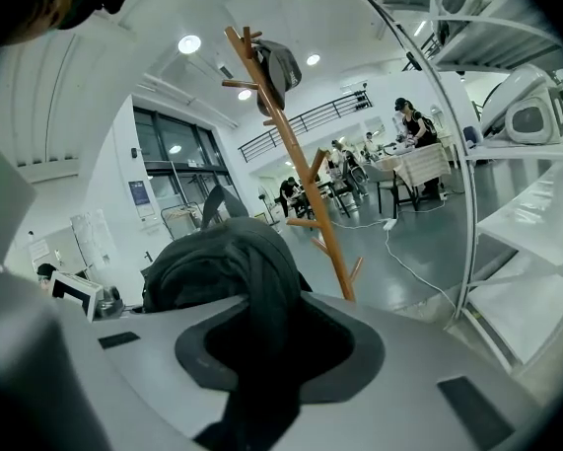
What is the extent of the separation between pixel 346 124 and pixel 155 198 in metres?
6.416

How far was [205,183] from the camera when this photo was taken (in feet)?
13.031

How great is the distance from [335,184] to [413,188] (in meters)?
1.477

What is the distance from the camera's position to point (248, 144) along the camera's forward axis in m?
5.667

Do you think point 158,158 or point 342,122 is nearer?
point 158,158

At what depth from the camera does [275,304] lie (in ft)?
0.311

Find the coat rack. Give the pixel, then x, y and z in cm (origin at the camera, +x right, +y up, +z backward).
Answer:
(316, 195), at (8.1, 6.9, -33.8)

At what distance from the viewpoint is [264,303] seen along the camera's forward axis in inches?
3.65

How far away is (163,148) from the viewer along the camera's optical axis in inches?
113.92

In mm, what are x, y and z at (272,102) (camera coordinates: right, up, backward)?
(-21, 295, -291)

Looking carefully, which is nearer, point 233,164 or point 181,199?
point 181,199

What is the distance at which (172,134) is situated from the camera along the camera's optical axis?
3.232 metres

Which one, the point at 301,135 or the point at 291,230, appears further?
the point at 301,135

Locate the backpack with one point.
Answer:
[244,272]

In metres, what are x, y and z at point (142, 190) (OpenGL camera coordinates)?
(-2.464, 0.581, -2.012)

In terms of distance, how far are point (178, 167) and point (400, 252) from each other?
14.705ft

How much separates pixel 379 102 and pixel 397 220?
5.420m

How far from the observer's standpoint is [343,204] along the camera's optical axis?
2.380 m

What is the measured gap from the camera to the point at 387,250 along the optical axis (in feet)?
4.152
